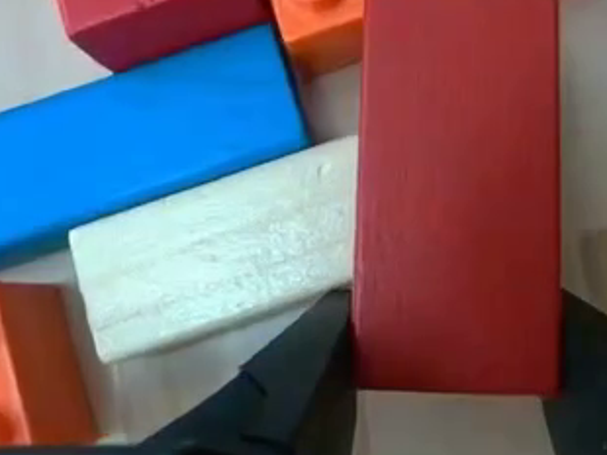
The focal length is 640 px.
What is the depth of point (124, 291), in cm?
10.3
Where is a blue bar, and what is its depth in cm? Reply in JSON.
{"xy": [96, 157], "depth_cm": 10.6}
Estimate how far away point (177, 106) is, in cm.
10.7
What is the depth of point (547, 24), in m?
0.089
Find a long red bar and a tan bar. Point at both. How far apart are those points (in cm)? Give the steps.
Long red bar: at (459, 165), depth ≈ 8.8 cm
Tan bar: at (212, 246), depth ≈ 10.4 cm
Offset across the image ≈ 4.0 cm
Depth offset = 10.4 - 8.8 = 1.6 cm
Distance = √(offset across the image² + depth offset²) = √(4.0² + 1.6²) = 4.3 cm
